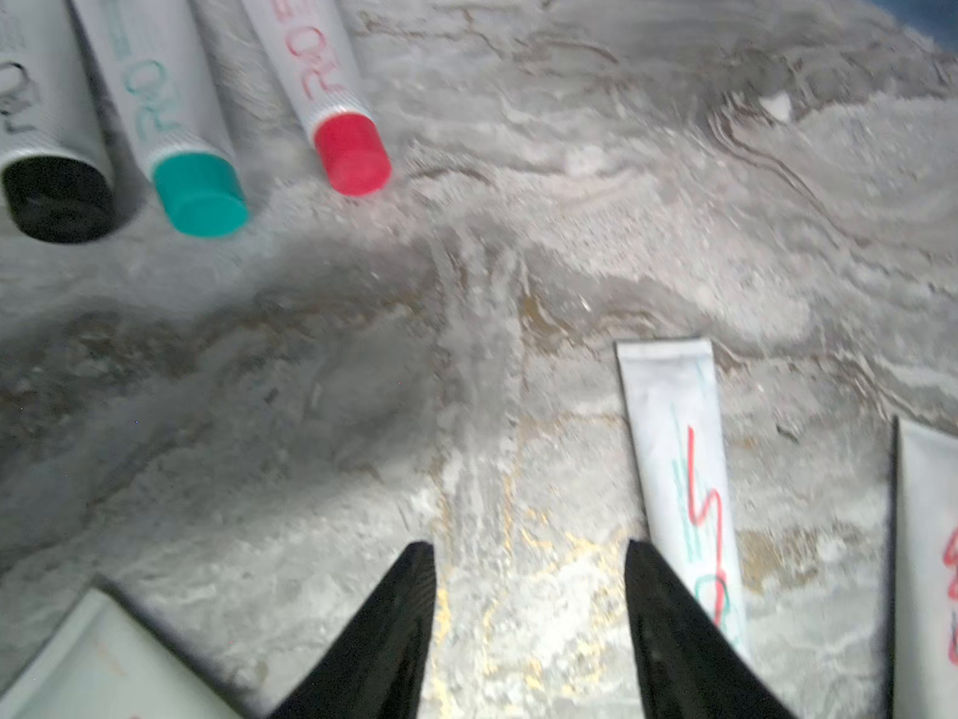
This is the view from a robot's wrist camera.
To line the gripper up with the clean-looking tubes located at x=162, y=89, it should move 149 mm to the left and 100 mm up.
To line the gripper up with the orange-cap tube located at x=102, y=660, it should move 165 mm to the left and 82 mm down.
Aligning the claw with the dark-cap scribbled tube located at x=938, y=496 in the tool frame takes 208 mm to the right and 72 mm down.
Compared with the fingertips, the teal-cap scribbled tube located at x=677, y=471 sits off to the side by 63 mm to the right.
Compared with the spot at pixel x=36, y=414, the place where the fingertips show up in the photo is lower.
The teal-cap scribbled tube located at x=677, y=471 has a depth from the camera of 182 mm.
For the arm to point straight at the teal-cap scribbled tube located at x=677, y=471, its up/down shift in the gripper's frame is 42 mm down.
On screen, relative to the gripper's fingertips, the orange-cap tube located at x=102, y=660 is lower.
